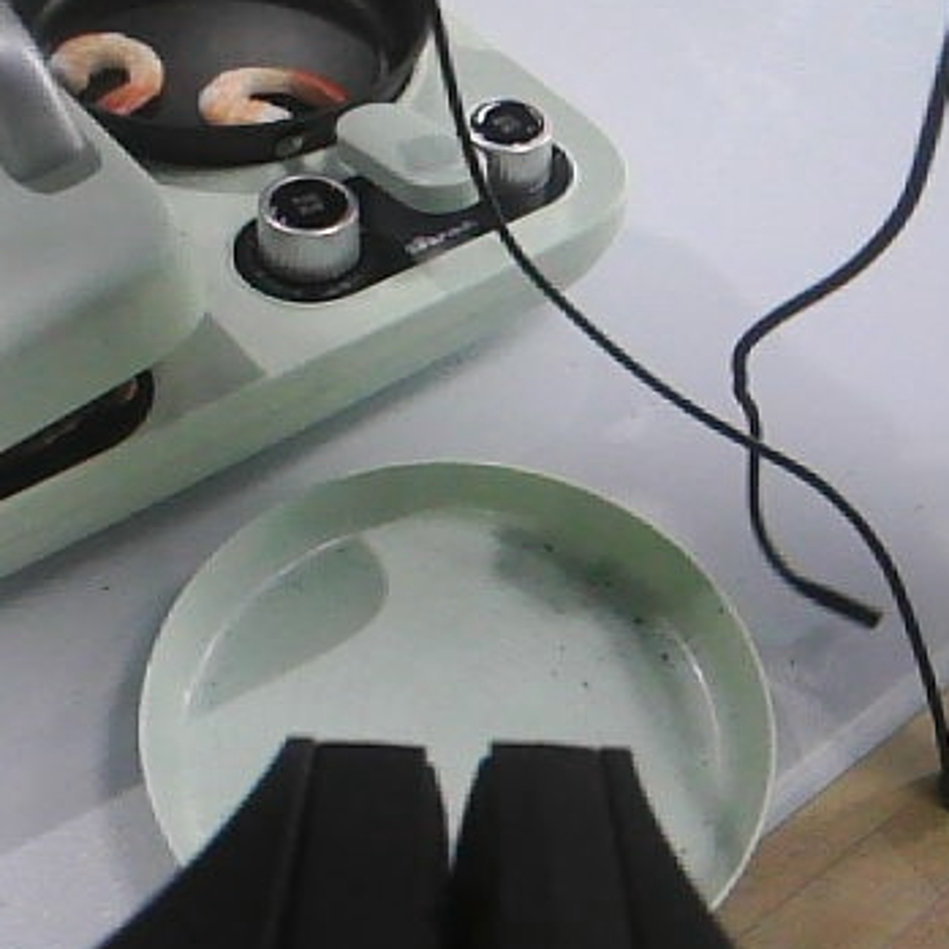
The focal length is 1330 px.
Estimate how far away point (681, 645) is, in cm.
42.5
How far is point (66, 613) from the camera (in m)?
0.423
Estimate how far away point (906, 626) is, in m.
0.443
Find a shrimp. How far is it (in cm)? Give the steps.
Position in the image: (85, 53)
Opposite edges: (62, 41), (156, 96)
Apparent span = √((156 - 62)² + (96 - 41)²) = 109 px
True span ≈ 4.3 cm
Depth = focal length · true span / apparent span = 1330 · 4.3 / 109 = 52.5 cm
